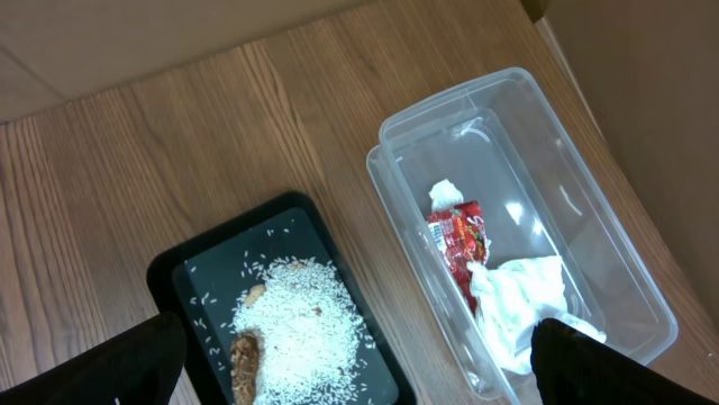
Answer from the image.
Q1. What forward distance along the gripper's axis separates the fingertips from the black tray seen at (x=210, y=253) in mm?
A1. The black tray seen at (x=210, y=253) is 270 mm ahead.

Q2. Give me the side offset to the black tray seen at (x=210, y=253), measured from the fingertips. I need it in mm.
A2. Roughly 169 mm to the left.

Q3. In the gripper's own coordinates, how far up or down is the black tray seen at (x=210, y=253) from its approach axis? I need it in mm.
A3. In the gripper's frame, the vertical correction needed to align with the black tray seen at (x=210, y=253) is 157 mm down.

